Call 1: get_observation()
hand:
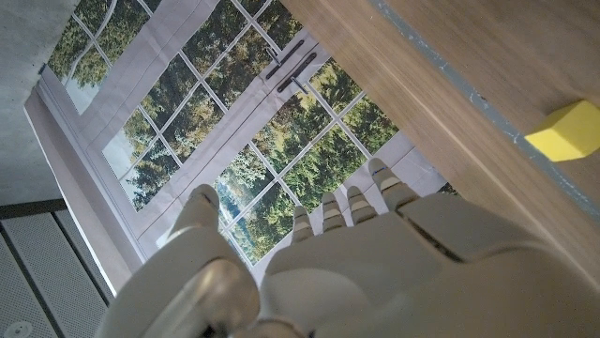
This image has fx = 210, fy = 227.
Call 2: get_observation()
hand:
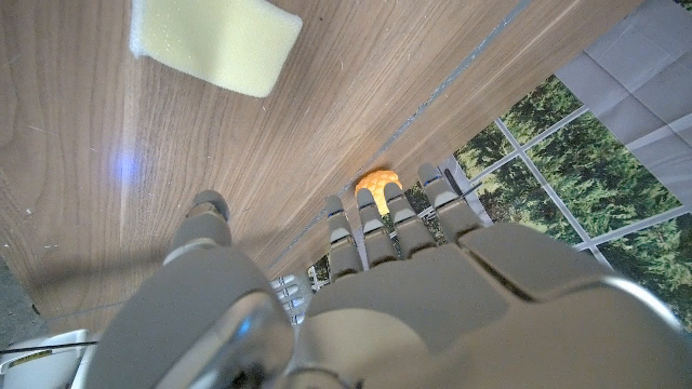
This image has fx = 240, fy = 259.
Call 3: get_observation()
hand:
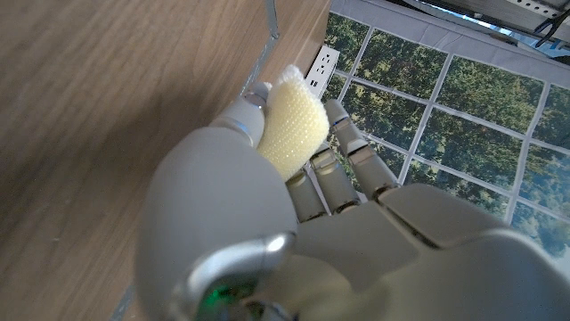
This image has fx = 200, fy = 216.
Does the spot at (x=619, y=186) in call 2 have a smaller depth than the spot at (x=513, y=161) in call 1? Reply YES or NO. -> NO
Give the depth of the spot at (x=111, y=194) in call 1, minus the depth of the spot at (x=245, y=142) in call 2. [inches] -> 13.9 in
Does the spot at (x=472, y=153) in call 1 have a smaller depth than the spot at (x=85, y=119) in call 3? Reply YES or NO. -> NO
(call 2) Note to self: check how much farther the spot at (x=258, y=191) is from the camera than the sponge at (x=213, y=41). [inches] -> 8.4 in
